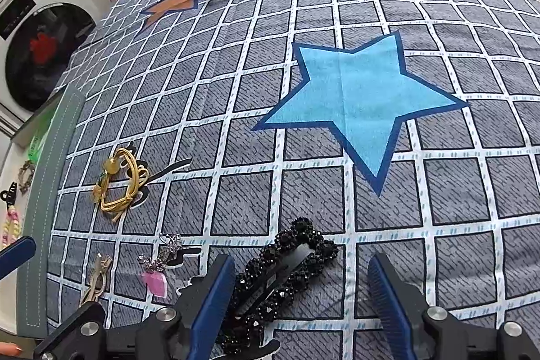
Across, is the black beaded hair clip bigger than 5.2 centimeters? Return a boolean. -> false
